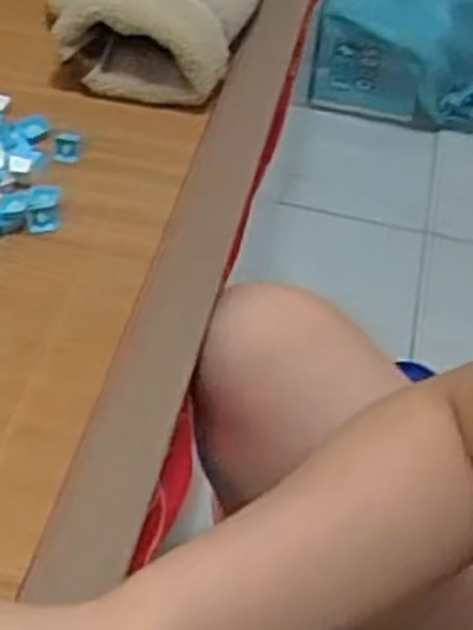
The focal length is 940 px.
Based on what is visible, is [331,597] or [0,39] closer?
[331,597]

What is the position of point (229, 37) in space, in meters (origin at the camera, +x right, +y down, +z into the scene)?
(-0.005, -0.219, 0.727)

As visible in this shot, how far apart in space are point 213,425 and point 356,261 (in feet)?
2.801

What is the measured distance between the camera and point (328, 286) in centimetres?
143.7

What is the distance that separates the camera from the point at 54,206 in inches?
24.68

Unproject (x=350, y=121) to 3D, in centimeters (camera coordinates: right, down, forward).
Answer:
(17.9, -30.5, 146.1)

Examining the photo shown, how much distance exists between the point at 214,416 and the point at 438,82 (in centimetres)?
99.9

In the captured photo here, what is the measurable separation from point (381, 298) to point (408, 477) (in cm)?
104.2

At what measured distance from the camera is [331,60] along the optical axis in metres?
1.413

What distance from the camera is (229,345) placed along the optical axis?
1.923 ft

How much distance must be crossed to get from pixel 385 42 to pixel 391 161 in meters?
0.183

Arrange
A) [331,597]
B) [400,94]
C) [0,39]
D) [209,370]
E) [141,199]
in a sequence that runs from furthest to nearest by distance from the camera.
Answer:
[400,94]
[0,39]
[141,199]
[209,370]
[331,597]

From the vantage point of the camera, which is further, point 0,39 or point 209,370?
point 0,39

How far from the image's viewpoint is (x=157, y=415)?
0.536 meters

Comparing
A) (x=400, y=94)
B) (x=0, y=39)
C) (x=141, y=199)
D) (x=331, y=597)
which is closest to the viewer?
(x=331, y=597)

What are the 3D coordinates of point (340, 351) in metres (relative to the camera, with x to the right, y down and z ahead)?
(0.065, 0.023, 0.599)

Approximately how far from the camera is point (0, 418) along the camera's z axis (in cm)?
52.6

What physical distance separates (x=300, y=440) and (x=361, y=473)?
17.0cm

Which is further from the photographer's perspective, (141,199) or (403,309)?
(403,309)

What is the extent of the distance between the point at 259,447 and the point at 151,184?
202mm

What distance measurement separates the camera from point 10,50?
74.9 cm

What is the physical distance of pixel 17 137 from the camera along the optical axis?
66.8 centimetres

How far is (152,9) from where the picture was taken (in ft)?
2.188
